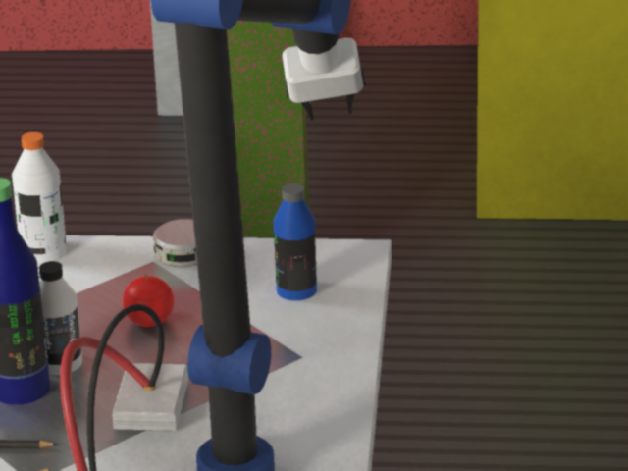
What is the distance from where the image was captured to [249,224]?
437.0cm

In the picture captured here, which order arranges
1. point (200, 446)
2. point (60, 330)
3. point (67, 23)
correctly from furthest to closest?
1. point (67, 23)
2. point (60, 330)
3. point (200, 446)

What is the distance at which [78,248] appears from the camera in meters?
3.230

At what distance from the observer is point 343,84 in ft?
9.106

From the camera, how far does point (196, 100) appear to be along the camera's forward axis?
2.430m

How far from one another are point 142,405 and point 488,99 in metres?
1.927

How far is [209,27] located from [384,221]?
2.379 meters

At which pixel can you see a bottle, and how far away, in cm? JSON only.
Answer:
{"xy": [39, 200], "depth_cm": 314.6}

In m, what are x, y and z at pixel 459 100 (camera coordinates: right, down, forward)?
(0.339, -0.314, 5.231)

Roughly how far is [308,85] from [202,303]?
340mm

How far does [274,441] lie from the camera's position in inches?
110.03

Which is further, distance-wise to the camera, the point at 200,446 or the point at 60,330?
the point at 60,330

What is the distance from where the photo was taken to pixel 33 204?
3.148 meters

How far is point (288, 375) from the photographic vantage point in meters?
2.924

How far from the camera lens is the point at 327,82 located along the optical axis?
276.8 centimetres

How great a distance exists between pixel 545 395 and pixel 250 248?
1101mm

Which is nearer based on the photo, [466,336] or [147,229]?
[466,336]

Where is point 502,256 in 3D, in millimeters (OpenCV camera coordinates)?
(386, 43, 4597)
